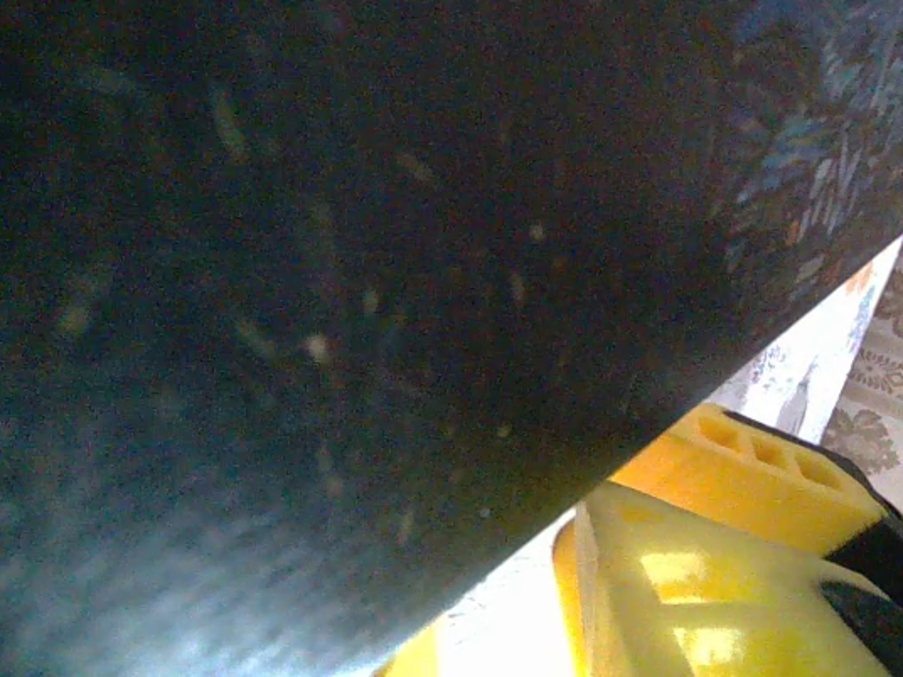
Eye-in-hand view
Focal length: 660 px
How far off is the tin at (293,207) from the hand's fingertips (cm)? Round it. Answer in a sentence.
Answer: Measured at the fingertips, my distance to the tin at (293,207) is 7 centimeters.
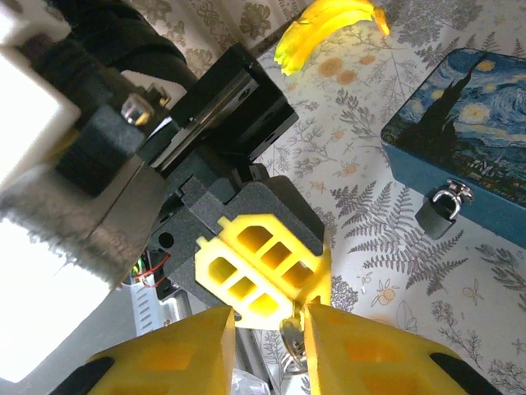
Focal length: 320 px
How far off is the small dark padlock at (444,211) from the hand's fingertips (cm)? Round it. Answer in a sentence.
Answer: Measured at the fingertips, my distance to the small dark padlock at (444,211) is 26 centimeters.
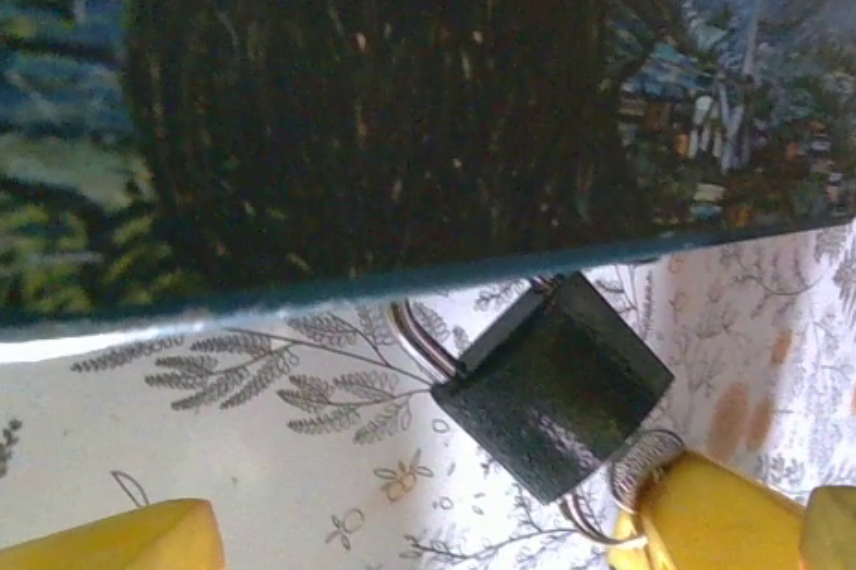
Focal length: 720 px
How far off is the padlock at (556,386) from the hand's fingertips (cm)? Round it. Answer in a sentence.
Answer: Measured at the fingertips, my distance to the padlock at (556,386) is 2 centimeters.
